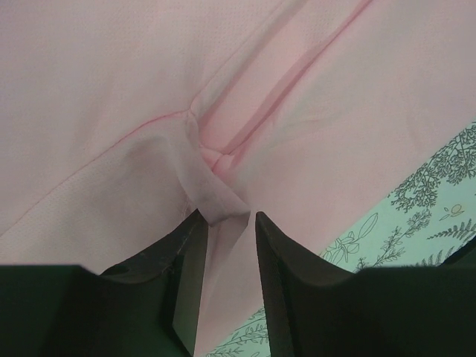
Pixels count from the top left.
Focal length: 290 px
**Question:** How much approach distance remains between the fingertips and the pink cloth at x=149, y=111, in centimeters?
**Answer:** 2.9 centimeters

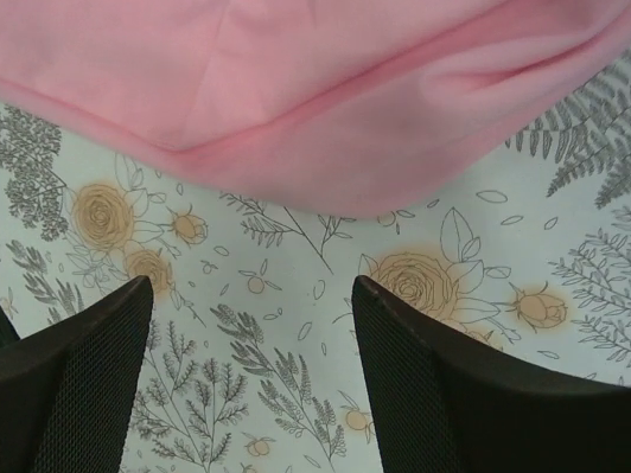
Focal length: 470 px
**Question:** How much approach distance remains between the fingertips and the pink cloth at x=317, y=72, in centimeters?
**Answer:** 10.3 centimeters

